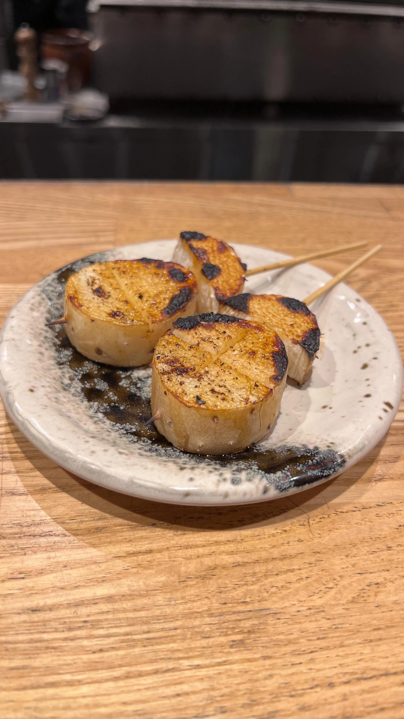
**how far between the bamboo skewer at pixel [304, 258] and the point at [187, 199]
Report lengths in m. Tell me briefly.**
Somewhere around 0.126 meters.

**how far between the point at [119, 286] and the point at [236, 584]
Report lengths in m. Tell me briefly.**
Somewhere around 0.123 meters.

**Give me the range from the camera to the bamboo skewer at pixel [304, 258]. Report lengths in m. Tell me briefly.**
It's roughly 0.315 meters from the lens.

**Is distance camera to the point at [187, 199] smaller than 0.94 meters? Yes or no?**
yes

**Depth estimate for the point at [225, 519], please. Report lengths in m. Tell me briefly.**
I'd say 0.230 meters.

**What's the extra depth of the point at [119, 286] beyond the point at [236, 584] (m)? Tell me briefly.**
Estimated 0.065 meters.

